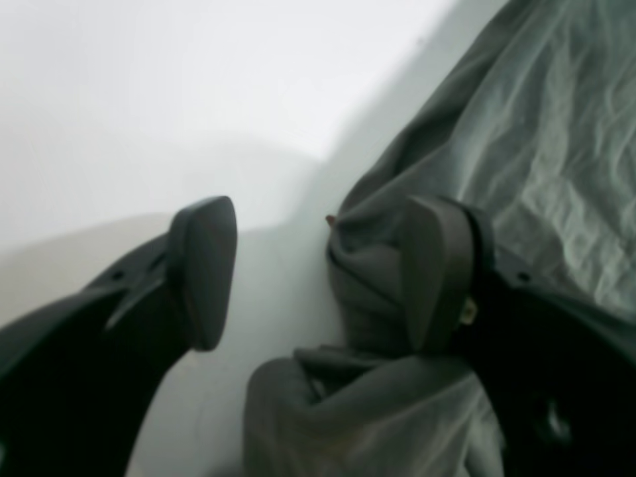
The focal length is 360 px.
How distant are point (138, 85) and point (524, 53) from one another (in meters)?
0.132

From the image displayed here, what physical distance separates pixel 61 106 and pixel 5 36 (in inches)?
0.85

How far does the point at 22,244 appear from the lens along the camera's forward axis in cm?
11.2

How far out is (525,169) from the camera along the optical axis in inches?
5.31

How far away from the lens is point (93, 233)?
0.117m

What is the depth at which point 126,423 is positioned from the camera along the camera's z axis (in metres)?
0.074

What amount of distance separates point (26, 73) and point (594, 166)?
202mm

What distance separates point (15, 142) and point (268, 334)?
100 mm

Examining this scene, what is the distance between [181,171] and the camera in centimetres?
12.0

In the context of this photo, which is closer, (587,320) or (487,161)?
(587,320)

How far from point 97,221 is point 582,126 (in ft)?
0.597

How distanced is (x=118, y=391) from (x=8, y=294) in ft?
0.238

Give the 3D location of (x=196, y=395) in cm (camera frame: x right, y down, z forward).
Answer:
(-4.5, 5.9, 13.6)

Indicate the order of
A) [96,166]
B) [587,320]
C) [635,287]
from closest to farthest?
[587,320] < [96,166] < [635,287]

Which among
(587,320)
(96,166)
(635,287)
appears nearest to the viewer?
(587,320)

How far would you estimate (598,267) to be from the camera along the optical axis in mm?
154

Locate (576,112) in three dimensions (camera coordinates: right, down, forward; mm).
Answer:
(102, -49, 138)

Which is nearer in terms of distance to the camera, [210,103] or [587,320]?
[587,320]

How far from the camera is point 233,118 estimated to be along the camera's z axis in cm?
12.1

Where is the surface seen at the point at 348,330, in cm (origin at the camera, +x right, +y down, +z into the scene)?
(1.2, 3.5, 13.6)

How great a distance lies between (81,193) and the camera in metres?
0.114

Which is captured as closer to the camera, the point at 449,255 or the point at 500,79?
the point at 449,255

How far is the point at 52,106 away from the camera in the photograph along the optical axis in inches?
4.23
